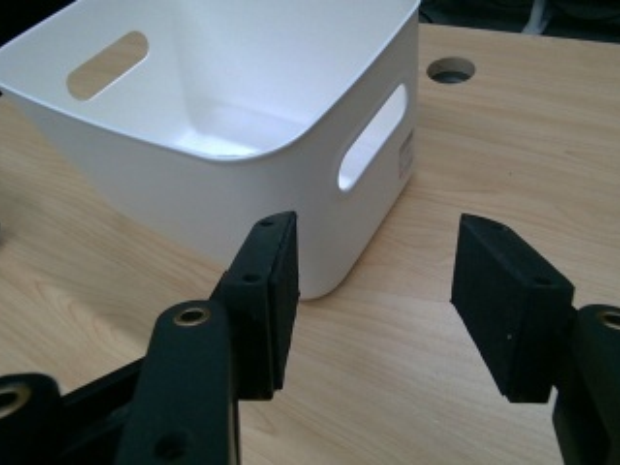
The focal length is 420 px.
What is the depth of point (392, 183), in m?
0.302
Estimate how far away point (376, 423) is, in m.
0.247
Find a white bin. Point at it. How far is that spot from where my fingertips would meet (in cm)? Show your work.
Where the fingertips would meet: at (375, 256), depth: about 11.2 cm
White bin: at (250, 126), depth: about 42.1 cm
Forward = object depth - fingertip depth = 42.1 - 11.2 = 30.9 cm
Right of the fingertips: about -10.0 cm
Down from the fingertips: about -11.2 cm
Total distance = sqrt(forward^2 + right^2 + down^2) = sqrt(30.9^2 + (-10.0)^2 + (-11.2)^2) = 34.4 cm
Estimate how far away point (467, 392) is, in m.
0.249
